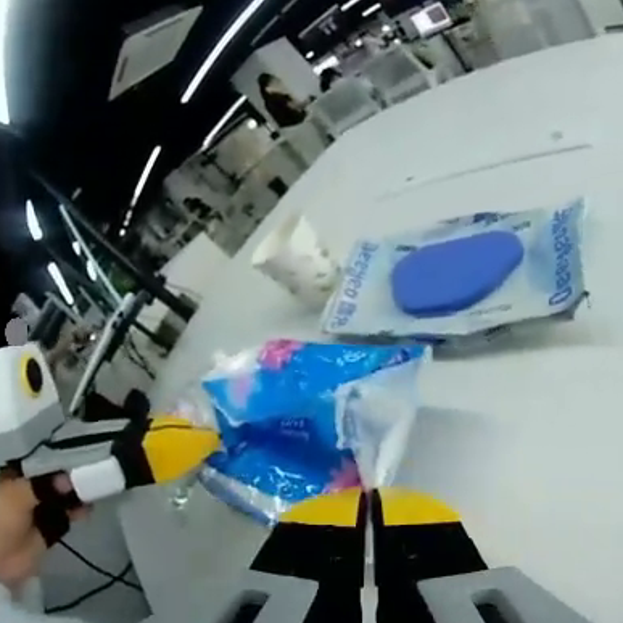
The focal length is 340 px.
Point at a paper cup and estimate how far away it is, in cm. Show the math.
Pixel: (290, 255)
Endpoints: (281, 284), (320, 244)
Size in pixels = sqrt((320 - 281)**2 + (284 - 244)**2) = 56 px
Actual size ~ 5.2 cm
Distance = focal length * actual size / size in pixels = 340 * 5.2 / 56 = 31.6 cm
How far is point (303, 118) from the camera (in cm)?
300.7
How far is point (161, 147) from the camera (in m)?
3.904
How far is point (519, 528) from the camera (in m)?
0.121
